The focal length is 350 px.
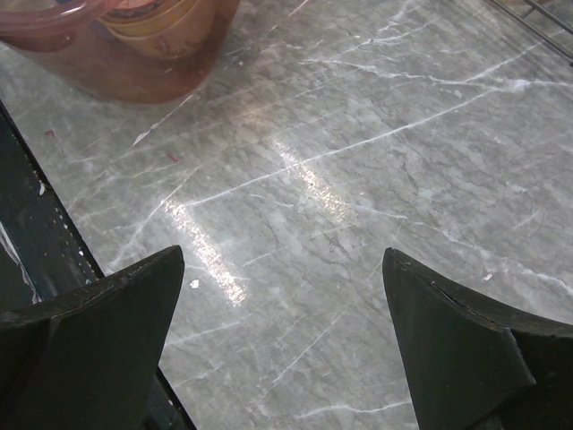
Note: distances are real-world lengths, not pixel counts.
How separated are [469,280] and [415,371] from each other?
0.219 meters

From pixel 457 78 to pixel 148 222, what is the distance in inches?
13.57

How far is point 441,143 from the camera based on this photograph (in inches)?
13.03

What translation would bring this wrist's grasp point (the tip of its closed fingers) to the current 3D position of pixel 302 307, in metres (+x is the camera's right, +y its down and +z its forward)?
(0.014, 0.066, 0.169)

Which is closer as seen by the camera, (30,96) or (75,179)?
(75,179)

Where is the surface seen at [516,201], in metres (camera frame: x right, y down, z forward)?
(0.196, -0.011, 0.307)

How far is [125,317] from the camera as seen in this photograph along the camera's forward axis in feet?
0.330

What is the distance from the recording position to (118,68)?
0.422 meters

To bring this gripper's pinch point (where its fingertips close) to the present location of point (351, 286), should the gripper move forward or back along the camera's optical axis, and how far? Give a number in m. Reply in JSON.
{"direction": "forward", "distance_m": 0.165}

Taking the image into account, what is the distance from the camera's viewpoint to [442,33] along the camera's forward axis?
0.358m

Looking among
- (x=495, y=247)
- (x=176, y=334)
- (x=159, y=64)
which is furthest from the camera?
(x=159, y=64)

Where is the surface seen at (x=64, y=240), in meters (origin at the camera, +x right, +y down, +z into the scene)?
(-0.248, 0.029, 0.377)

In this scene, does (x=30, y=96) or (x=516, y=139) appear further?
(x=30, y=96)

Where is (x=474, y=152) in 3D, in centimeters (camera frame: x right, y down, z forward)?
(16.7, -5.6, 32.4)

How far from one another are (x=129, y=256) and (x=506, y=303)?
354 millimetres

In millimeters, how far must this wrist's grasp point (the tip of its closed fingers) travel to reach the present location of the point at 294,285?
181

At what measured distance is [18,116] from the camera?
0.434 metres

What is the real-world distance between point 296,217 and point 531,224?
20.5cm

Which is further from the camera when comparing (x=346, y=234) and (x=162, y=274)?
(x=346, y=234)

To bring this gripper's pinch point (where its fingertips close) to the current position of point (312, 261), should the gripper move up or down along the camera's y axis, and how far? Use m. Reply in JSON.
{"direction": "down", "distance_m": 0.026}

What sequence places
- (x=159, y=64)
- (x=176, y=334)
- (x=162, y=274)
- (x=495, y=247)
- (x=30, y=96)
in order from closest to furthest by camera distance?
(x=162, y=274), (x=495, y=247), (x=176, y=334), (x=159, y=64), (x=30, y=96)

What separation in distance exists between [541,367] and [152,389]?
34.6 cm

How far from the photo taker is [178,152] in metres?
0.380

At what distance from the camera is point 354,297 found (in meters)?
0.312

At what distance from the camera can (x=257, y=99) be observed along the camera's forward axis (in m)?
0.378

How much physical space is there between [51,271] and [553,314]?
47.5 cm

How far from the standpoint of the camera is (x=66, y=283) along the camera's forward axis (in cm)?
36.3
